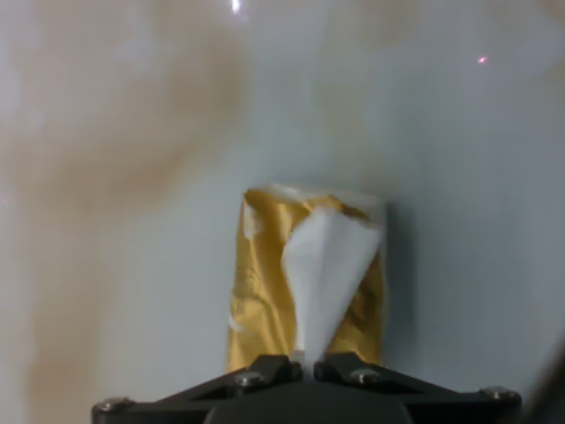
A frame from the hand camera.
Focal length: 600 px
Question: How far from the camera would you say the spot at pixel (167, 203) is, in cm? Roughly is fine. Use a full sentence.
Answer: The spot at pixel (167, 203) has a depth from the camera of 39 centimeters.

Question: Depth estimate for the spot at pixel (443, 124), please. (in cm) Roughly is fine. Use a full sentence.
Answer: The camera is separated from the spot at pixel (443, 124) by 40 centimeters.

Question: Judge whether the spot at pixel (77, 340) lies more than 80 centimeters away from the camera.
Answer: No.

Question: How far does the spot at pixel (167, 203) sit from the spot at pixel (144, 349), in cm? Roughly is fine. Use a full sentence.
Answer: The actual distance between the spot at pixel (144, 349) and the spot at pixel (167, 203) is close to 9 centimeters.

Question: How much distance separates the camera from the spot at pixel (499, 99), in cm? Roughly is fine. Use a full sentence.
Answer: The camera sees the spot at pixel (499, 99) at a depth of 40 centimeters.

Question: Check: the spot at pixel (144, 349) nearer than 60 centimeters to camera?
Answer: Yes.

